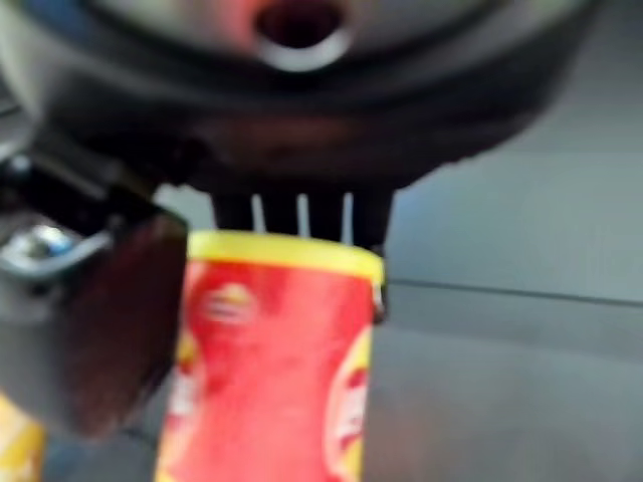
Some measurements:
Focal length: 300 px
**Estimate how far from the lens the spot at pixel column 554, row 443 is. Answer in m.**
About 0.213m from the camera.

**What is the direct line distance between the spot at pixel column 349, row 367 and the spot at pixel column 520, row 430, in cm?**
~21.1cm

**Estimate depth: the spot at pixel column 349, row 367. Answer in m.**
That's 0.095m.

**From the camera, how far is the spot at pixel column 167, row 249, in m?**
I'd say 0.077m.

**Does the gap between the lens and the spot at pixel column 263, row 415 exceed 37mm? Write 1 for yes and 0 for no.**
1

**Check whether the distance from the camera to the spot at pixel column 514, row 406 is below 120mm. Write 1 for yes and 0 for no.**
0

